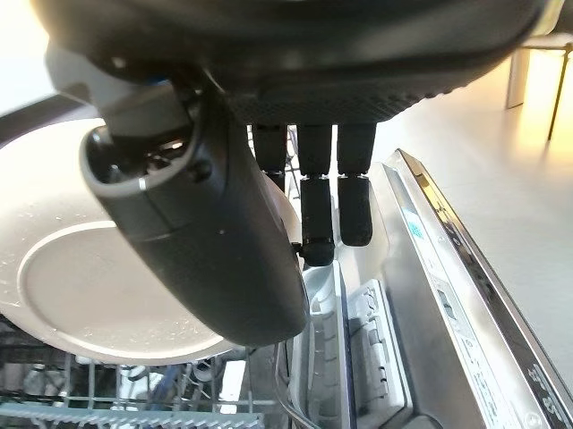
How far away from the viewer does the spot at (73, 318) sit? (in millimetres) 146 millimetres from the camera.
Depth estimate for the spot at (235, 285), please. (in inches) Roughly 2.9 inches from the viewpoint.
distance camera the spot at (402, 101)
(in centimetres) Depth: 6.3 centimetres.
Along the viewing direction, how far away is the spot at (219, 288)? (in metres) About 0.073 metres from the camera.
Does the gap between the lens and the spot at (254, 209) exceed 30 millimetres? Yes
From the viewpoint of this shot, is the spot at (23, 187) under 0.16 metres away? Yes
